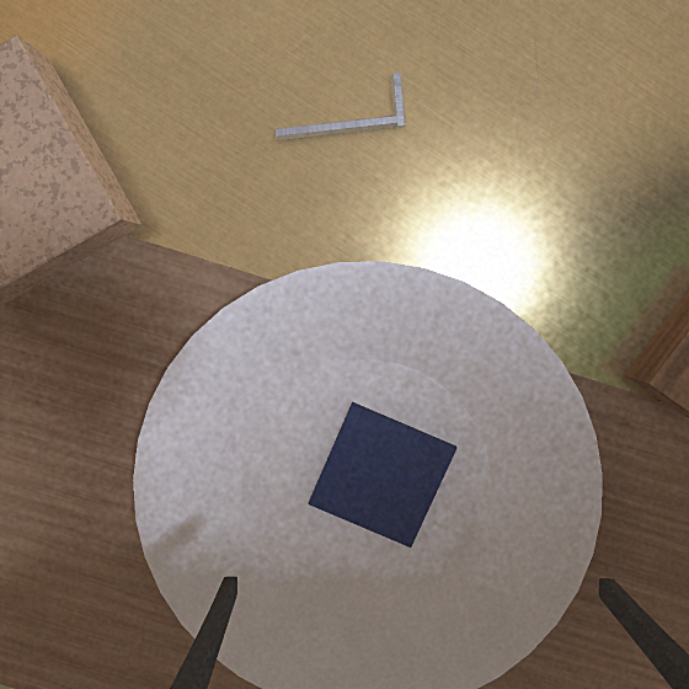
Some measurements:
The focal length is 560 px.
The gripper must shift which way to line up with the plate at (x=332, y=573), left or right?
Left.
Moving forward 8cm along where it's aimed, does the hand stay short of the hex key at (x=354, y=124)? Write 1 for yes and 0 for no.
1
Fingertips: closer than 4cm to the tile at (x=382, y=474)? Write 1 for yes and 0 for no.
0
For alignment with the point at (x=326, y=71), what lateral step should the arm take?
3.0cm left, more or less.
